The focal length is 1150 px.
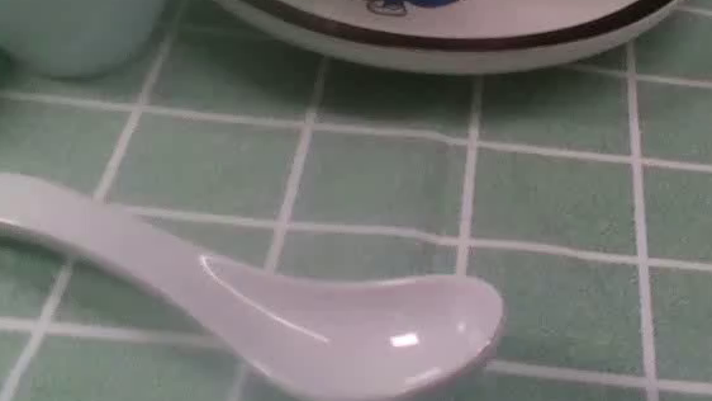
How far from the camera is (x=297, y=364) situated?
0.268 m

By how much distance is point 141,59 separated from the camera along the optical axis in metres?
0.361

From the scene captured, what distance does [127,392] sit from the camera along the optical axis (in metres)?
0.275

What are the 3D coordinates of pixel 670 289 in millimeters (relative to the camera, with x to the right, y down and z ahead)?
(82, 24, 294)

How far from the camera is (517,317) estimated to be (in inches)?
11.38

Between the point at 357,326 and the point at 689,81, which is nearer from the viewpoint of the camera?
the point at 357,326

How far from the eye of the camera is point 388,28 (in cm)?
36.2

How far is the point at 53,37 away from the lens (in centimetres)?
33.5

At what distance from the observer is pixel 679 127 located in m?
0.340

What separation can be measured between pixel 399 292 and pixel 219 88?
107 millimetres

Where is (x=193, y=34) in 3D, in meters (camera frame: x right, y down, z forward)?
(-0.050, -0.052, 0.369)

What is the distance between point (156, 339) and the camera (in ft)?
0.937

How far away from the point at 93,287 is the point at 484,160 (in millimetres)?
110

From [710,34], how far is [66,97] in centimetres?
20.3

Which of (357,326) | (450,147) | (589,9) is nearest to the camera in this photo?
(357,326)

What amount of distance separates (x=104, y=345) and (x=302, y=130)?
0.286 ft

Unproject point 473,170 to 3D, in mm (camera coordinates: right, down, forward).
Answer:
(33, -8, 327)

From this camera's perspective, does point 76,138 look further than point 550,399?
Yes

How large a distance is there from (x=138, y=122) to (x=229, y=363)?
3.58 inches

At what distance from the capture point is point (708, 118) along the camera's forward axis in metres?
0.343

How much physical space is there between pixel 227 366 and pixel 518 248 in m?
0.081

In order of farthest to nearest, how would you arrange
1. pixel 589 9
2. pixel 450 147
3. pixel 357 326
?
pixel 589 9, pixel 450 147, pixel 357 326

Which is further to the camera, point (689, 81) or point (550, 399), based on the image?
point (689, 81)
